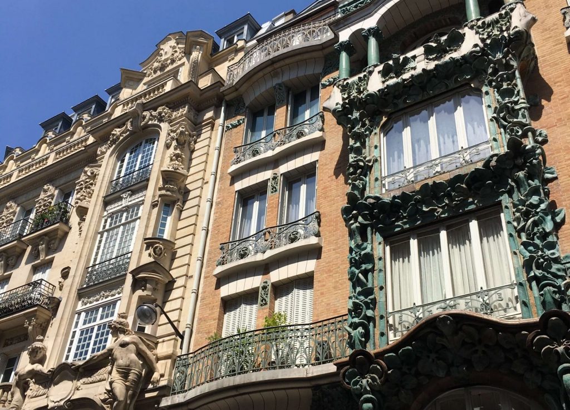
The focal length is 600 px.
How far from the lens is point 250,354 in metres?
13.7

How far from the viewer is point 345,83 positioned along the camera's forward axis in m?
16.6

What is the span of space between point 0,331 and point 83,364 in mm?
6608

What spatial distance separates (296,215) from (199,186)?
414 cm

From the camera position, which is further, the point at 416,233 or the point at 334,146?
the point at 334,146

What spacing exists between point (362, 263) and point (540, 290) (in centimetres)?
391

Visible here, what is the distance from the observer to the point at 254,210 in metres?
18.4

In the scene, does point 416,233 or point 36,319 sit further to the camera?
point 36,319

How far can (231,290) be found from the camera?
16.6 metres

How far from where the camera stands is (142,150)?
2250 cm

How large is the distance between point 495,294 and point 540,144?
3935 millimetres

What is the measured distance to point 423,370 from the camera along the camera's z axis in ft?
36.3

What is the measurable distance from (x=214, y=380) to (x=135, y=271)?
5473 millimetres

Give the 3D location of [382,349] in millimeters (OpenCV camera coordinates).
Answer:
(1850, 2731, 11430)

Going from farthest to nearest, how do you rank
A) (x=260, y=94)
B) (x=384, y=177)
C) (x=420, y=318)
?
(x=260, y=94), (x=384, y=177), (x=420, y=318)

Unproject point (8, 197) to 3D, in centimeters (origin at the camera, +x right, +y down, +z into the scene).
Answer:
(-1307, -37, 2853)

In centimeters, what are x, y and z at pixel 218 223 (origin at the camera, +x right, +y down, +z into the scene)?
(-203, 56, 1845)

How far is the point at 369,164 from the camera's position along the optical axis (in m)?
15.0

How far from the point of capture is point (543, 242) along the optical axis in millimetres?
11297

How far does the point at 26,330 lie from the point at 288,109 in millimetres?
11806

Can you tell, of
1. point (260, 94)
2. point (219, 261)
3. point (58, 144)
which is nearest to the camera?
point (219, 261)

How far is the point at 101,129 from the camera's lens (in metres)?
24.3

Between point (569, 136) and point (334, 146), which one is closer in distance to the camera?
point (569, 136)
